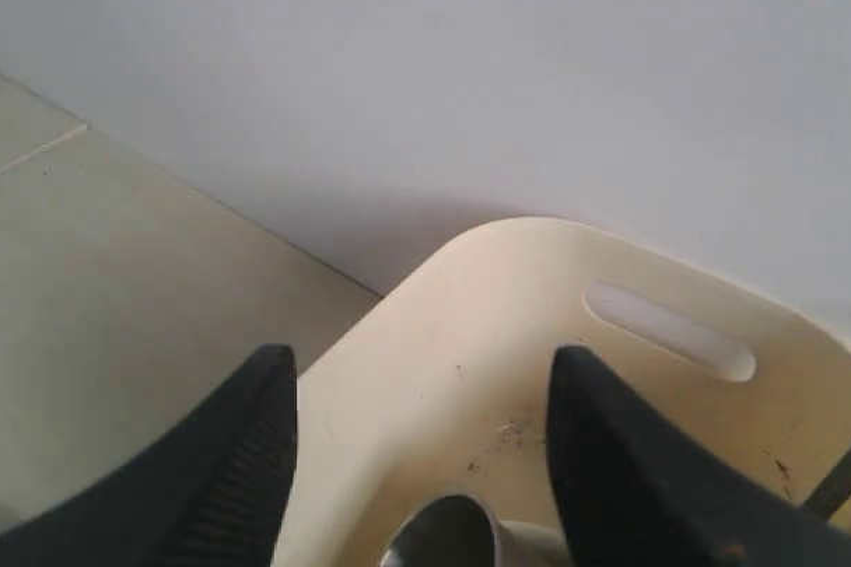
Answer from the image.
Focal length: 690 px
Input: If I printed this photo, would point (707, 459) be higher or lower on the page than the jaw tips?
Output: lower
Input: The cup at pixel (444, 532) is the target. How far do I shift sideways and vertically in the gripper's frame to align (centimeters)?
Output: right 0.9 centimeters; down 14.2 centimeters
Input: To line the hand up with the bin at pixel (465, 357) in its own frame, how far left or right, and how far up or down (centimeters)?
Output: right 2.3 centimeters; down 11.7 centimeters
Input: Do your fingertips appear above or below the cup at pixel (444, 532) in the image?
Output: above
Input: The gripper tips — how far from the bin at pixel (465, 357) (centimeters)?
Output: 22.7 centimeters
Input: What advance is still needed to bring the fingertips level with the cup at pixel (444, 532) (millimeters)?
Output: 109 millimeters
